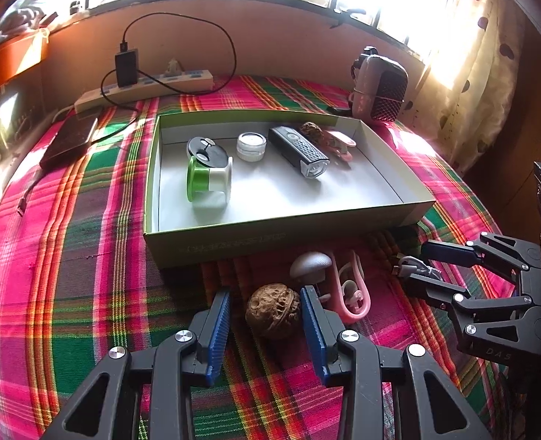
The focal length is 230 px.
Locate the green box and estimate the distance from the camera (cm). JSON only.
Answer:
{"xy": [228, 242], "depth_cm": 12.5}

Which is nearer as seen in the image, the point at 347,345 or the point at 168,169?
the point at 347,345

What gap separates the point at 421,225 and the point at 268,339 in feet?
0.636

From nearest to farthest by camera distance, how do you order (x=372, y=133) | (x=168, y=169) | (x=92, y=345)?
(x=92, y=345) < (x=168, y=169) < (x=372, y=133)

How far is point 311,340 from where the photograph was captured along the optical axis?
8.7 centimetres

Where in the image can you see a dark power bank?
(71, 140)

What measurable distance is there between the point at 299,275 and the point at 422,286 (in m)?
0.097

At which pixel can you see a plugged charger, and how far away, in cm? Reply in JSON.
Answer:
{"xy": [127, 68], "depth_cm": 26.4}

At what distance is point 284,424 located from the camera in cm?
8.2

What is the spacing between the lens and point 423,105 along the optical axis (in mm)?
579

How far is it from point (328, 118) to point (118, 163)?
23.6 centimetres

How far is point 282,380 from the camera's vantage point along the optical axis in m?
0.098

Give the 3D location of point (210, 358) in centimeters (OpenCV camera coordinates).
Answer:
(-2.1, 4.8, 6.6)

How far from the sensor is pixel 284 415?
0.085 m

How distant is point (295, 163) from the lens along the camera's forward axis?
0.669ft

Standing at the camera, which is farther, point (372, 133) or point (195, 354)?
point (372, 133)

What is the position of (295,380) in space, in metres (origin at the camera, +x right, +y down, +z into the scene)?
(0.014, 0.085, 0.099)

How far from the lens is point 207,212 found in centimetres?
16.1

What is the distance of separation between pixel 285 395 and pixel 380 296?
0.306 ft

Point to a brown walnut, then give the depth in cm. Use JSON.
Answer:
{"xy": [273, 311], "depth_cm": 10.4}

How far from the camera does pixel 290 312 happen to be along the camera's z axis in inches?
4.17
